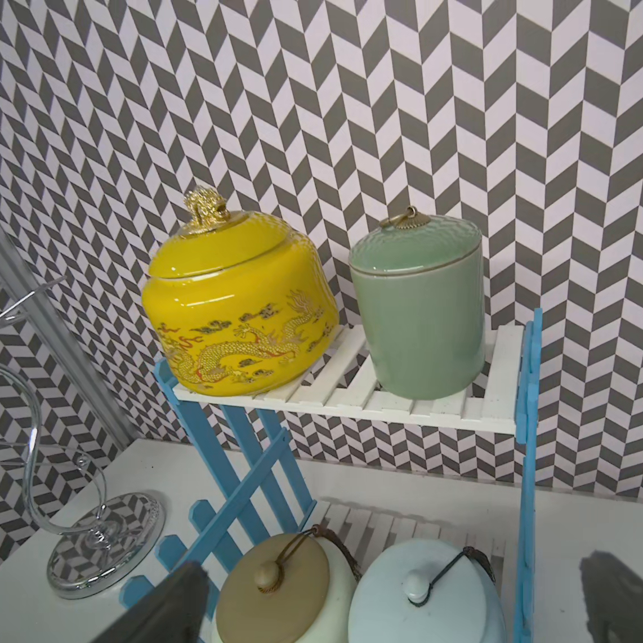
How far should the jaws open to grab the sage green canister seen at (418, 266)?
roughly 7.1 centimeters
Pick the farther one: the yellow canister seen at (237, 299) or the sage green canister seen at (418, 266).
the yellow canister
